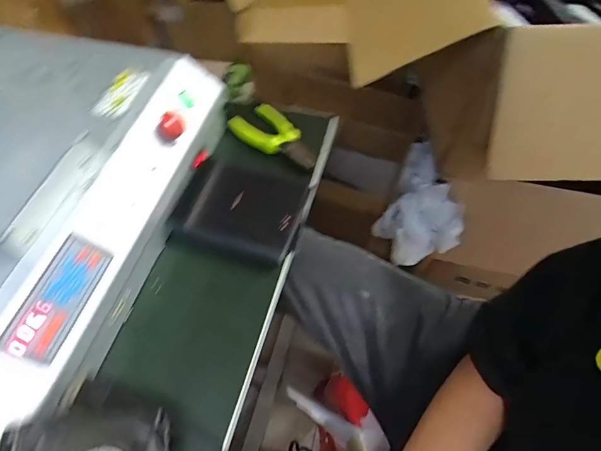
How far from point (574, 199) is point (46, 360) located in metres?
0.807

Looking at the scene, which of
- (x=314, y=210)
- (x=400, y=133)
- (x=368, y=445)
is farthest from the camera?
(x=400, y=133)

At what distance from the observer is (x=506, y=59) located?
52.4 cm

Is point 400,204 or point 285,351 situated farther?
point 285,351

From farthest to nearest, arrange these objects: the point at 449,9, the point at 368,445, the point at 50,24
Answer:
the point at 50,24, the point at 368,445, the point at 449,9

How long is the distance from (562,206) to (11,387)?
0.830 metres

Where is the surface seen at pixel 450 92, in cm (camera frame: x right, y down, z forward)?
(26.0, -23.0, 66.1)

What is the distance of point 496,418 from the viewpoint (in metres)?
0.334

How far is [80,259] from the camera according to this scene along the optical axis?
0.351 meters

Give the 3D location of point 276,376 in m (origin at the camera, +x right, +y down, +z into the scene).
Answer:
(-0.064, 0.398, 1.002)

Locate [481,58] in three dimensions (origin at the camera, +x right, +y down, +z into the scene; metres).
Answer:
(0.250, -0.230, 0.527)

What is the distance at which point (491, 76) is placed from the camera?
576 mm

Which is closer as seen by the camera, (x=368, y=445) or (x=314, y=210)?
(x=368, y=445)

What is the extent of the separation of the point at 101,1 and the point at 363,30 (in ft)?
5.025

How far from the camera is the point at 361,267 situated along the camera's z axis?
22.28 inches

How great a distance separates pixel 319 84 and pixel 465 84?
16.24 inches

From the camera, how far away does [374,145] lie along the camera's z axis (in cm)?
107.1

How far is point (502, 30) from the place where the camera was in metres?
0.442

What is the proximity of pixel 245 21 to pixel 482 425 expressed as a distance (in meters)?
1.380

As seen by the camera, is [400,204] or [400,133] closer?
[400,204]

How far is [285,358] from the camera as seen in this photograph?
1.007 metres

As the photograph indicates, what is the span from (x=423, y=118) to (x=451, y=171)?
0.173m

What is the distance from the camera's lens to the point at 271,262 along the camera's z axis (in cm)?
44.6
